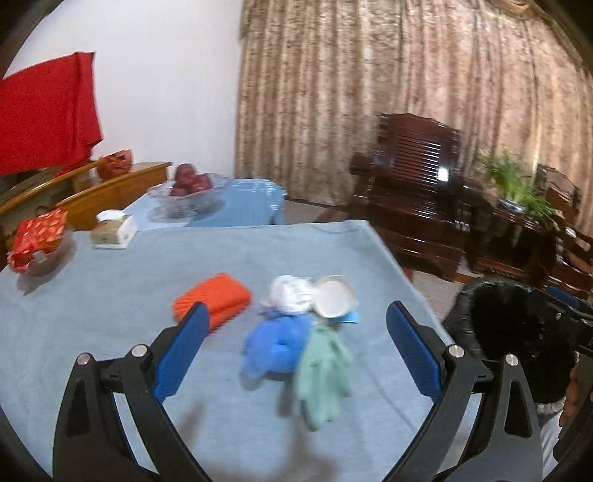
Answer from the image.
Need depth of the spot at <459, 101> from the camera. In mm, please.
~1309 millimeters.
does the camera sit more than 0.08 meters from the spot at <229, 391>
Yes.
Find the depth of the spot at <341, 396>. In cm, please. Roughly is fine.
~20 centimeters.
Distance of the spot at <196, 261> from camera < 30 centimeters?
No.
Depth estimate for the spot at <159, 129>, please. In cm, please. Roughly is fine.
~142 centimeters.
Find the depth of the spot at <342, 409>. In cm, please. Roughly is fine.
~19 centimeters.
